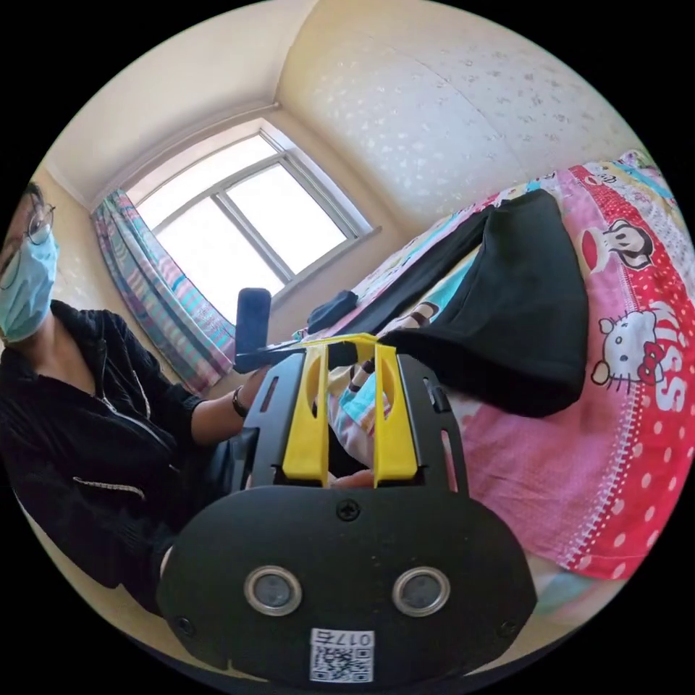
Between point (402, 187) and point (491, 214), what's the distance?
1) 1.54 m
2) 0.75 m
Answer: 1) 1.54 m
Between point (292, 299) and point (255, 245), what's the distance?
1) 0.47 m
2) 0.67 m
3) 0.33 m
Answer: 2) 0.67 m
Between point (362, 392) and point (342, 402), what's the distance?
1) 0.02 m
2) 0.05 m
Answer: 2) 0.05 m
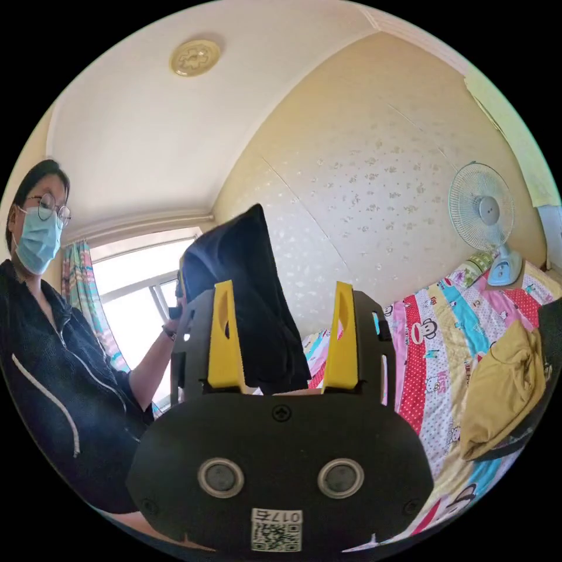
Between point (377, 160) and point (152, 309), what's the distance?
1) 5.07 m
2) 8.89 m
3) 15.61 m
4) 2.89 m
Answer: 4) 2.89 m
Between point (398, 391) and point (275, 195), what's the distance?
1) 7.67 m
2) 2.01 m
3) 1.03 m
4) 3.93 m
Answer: 2) 2.01 m
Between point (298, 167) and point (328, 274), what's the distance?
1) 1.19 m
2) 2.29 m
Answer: 1) 1.19 m
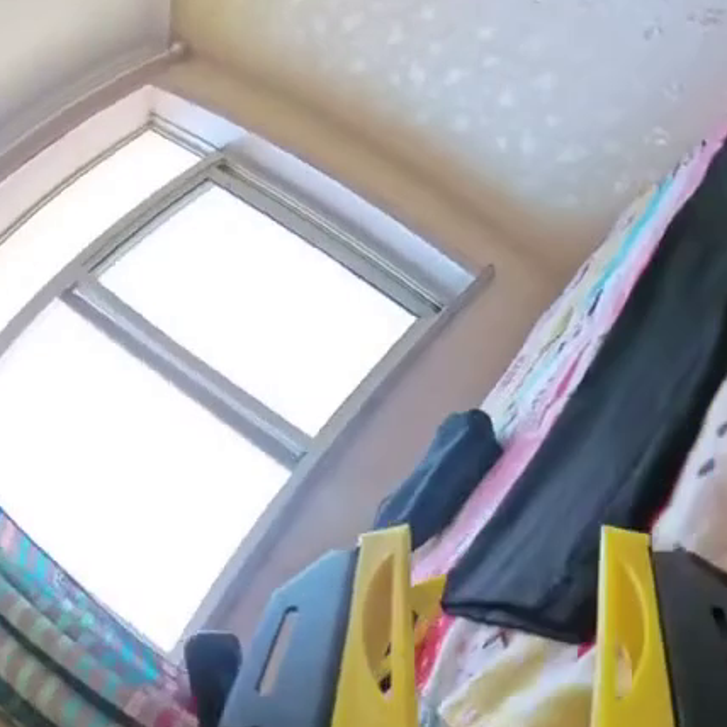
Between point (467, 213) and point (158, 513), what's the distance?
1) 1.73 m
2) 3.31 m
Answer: 1) 1.73 m
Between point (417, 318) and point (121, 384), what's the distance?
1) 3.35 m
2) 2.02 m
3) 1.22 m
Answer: 3) 1.22 m
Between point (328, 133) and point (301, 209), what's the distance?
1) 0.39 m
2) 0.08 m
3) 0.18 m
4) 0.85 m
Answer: 1) 0.39 m
